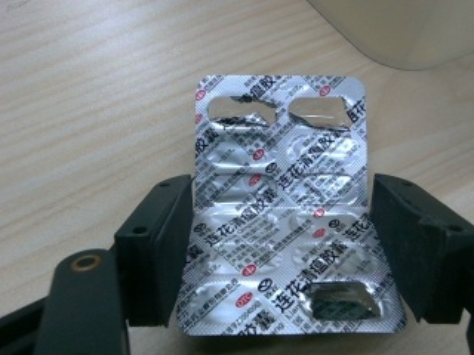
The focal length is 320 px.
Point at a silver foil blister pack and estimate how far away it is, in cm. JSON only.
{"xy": [286, 272], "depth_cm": 8.2}
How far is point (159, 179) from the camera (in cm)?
11.8
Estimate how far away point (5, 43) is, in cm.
15.0
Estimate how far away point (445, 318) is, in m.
0.071
